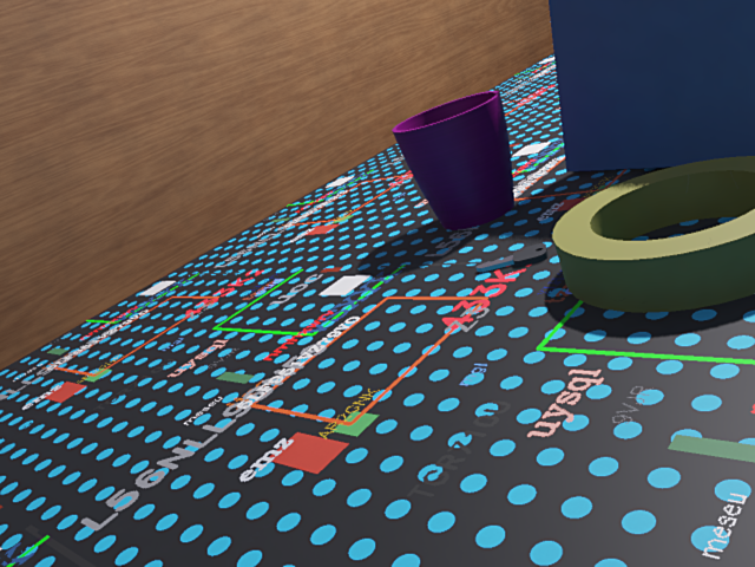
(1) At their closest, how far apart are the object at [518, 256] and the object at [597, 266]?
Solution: Roughly 0.7 in
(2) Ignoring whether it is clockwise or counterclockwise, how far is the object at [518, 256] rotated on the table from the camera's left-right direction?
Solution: Roughly 12°
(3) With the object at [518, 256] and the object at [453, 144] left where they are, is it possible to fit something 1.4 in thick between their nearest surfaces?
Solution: Yes
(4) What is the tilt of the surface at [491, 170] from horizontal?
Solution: Roughly 80°
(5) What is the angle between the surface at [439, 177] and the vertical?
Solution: Roughly 9°
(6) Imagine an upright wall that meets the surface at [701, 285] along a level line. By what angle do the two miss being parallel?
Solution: Roughly 0°
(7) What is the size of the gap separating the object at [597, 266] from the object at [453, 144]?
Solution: Roughly 3.8 in
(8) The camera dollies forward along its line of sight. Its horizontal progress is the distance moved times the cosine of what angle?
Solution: Roughly 19°
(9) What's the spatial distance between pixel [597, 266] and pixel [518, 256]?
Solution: Roughly 3.5 in
